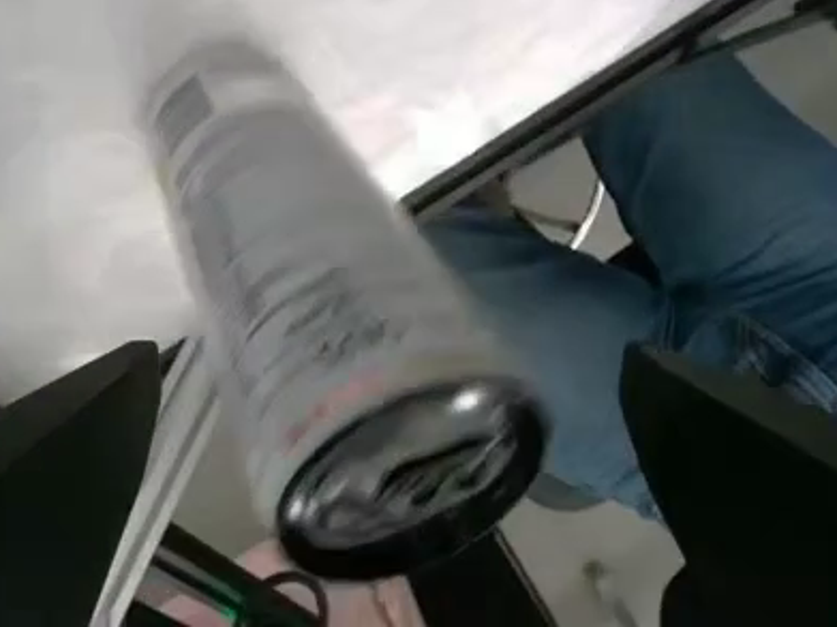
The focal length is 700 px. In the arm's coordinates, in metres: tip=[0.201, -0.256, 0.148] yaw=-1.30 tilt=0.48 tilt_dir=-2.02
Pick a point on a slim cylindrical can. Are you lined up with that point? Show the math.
Slim cylindrical can: pixel (328, 371)
Spot straight below the gripper: (354, 320)
Offset right in the image ≈ -0.007 m
Offset up in the image ≈ -0.005 m
Image right, in the arm's axes = (cos(yaw), sin(yaw)) = (cos(-1.30), sin(-1.30)) = (0.267, -0.964)
Image up, in the arm's axes = (-sin(yaw), cos(yaw)) = (0.964, 0.267)
Move = offset right × image right + offset up × image up = -0.007 × (0.267, -0.964) + (-0.005) × (0.964, 0.267) = (-0.007, 0.005) m
Target = tip + move = (0.201, -0.256) + (-0.007, 0.005) = (0.194, -0.251) m
Length of the move = √((-0.007)² + 0.005²) = 0.009 m
Lined up (within 0.02 m)? 0.009 < 0.02, so yes
